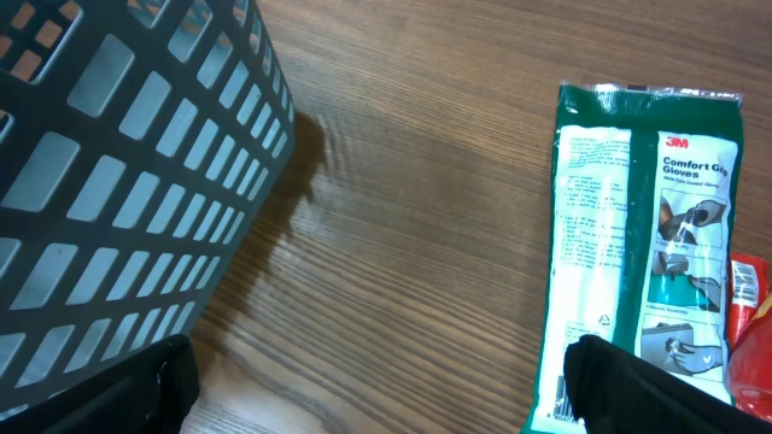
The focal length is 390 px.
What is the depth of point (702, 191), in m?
0.292
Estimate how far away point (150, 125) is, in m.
0.156
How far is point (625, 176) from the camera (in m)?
0.299
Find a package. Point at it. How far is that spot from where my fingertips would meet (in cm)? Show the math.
Where the fingertips would meet: pixel (382, 357), depth ≈ 9.5 cm
Package: pixel (647, 150), depth ≈ 30.1 cm
Forward = object depth − fingertip depth = 30.1 − 9.5 = 20.6 cm
Right of the fingertips ≈ 20.3 cm
Down from the fingertips ≈ -8.7 cm
Total distance = √(forward² + right² + down²) = √(20.6² + 20.3² + (-8.7)²) = 30.2 cm
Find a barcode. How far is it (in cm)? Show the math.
Position in the image: (743, 271)
Edges: (744, 264), (745, 305)
Span in pixels = √((745 − 744)² + (305 − 264)²) = 41 px
True span ≈ 3.0 cm
Distance = focal length × true span ÷ span in pixels = 390 × 3.0 ÷ 41 = 28.5 cm
